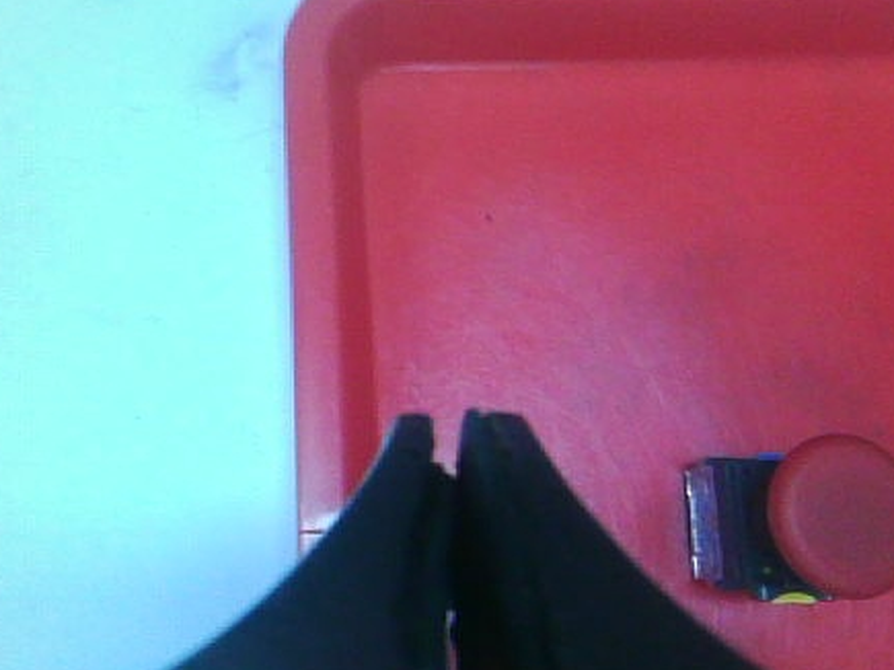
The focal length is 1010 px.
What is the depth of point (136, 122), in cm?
33.2
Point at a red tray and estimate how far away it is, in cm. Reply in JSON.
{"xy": [679, 212], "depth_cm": 34.3}
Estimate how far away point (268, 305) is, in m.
0.318
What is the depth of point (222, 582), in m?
0.292
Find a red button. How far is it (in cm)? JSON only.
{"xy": [843, 500], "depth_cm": 24.2}
